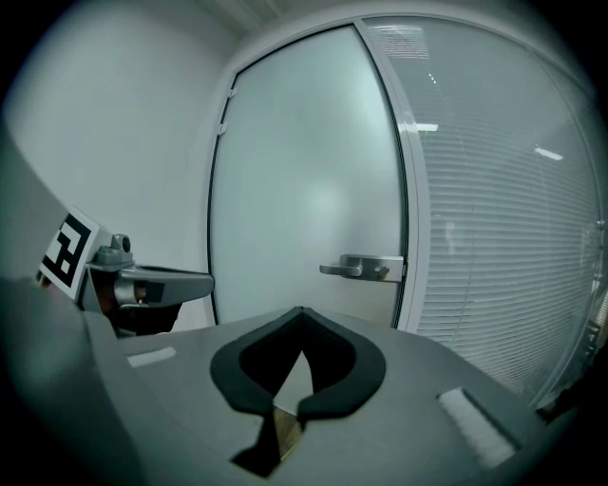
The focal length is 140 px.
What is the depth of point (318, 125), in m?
0.406
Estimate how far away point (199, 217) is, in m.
0.708
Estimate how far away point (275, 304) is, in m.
0.512
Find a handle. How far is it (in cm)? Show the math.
Location: (366, 268)
Edges: (321, 264), (405, 270)
Apparent size = √((405 - 321)² + (270 - 264)²) = 84 px
Actual size ≈ 22.3 cm
Depth = focal length · actual size / apparent size = 140 · 22.3 / 84 = 37.2 cm
